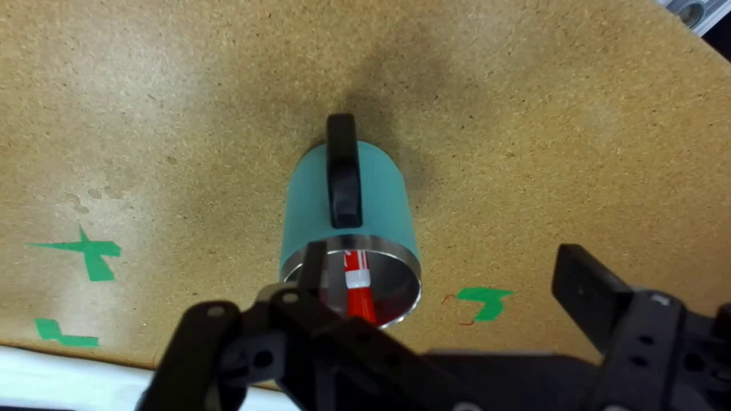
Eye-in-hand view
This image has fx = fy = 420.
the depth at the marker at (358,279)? about 276 millimeters
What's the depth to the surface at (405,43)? about 263 millimeters
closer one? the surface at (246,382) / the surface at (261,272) the surface at (246,382)
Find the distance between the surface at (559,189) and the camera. about 352 millimeters
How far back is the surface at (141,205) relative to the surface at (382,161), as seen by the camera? about 47 millimeters
